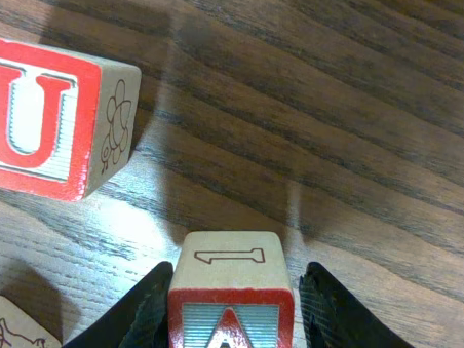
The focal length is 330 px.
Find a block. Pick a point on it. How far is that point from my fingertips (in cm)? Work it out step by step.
Where the fingertips would meet: pixel (232, 281), depth ~ 9.5 cm
Block: pixel (40, 102), depth ~ 6.6 cm
Ahead = object depth - fingertip depth = 6.6 - 9.5 = -2.9 cm
Right of the fingertips ~ -3.8 cm
Down from the fingertips ~ -4.6 cm
Straight-line distance = sqrt(ahead**2 + right**2 + down**2) = sqrt((-2.9)**2 + (-3.8)**2 + (-4.6)**2) = 6.6 cm
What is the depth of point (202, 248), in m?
0.09
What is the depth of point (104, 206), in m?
0.10
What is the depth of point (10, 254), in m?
0.11
